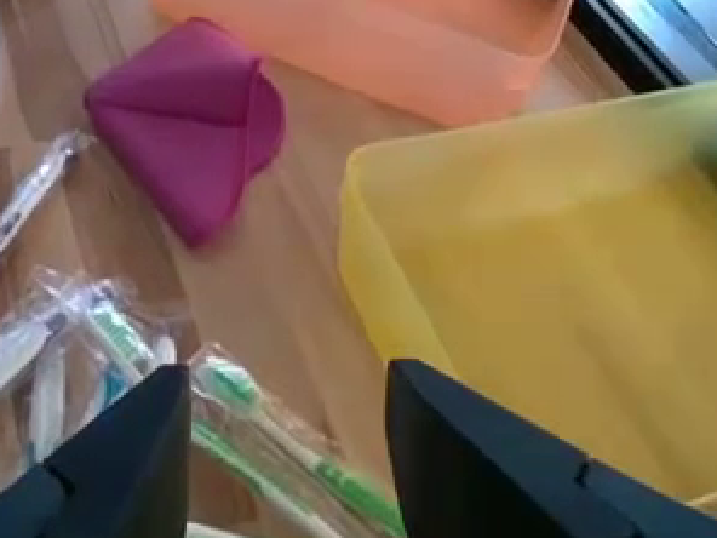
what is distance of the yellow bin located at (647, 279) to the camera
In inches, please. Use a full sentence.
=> The camera sees the yellow bin located at (647, 279) at a depth of 16.9 inches.
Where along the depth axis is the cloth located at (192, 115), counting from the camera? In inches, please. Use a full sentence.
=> The camera is separated from the cloth located at (192, 115) by 16.5 inches.
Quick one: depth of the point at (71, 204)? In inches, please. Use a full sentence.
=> From the lens, the point at (71, 204) is about 15.0 inches away.
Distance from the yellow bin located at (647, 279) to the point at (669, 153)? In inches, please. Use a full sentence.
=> Measured point to point, the point at (669, 153) and the yellow bin located at (647, 279) are 3.2 inches apart.
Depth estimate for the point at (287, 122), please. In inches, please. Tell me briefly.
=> The depth at the point at (287, 122) is 17.7 inches.
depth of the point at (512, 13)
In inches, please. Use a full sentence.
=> The point at (512, 13) appears at a camera distance of 21.7 inches.
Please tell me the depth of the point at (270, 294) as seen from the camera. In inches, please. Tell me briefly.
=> The depth of the point at (270, 294) is 14.8 inches.
